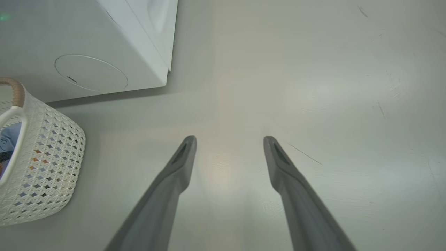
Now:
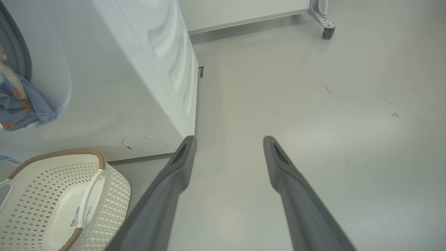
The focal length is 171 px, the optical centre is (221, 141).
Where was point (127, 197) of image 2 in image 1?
[79, 146]
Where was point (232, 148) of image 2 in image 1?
[224, 86]
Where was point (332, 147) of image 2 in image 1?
[363, 90]
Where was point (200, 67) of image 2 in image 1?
out of view
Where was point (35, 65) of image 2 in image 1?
out of view
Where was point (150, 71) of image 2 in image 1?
out of view
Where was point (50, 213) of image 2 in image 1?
out of view
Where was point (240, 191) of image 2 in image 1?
[231, 144]
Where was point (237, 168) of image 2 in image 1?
[229, 114]
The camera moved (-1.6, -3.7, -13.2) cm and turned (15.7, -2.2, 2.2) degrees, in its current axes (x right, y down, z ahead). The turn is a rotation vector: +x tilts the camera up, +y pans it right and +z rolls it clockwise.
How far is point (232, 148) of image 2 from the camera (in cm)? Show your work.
In image 1: (224, 86)
Lens distortion: small
Corrected for the turn = (224, 86) rotated by (-15.7, 2.2, -2.2) degrees = (229, 134)
Shift in y = 134 - 148 = -14 px
Pixels from centre = 134 - 141 = -7 px
Depth = (focal length * move down - pixels from centre * move ahead) / shift = (171 * (-3.7) - (-7) * (-13.2)) / (-14) = (-632.7 - 92.4) / (-14) = -725.1 / (-14) = 51.8 cm
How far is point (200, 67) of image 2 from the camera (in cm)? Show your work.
In image 1: out of view, so can't triangulate
Depth by eye: about 84.5 cm
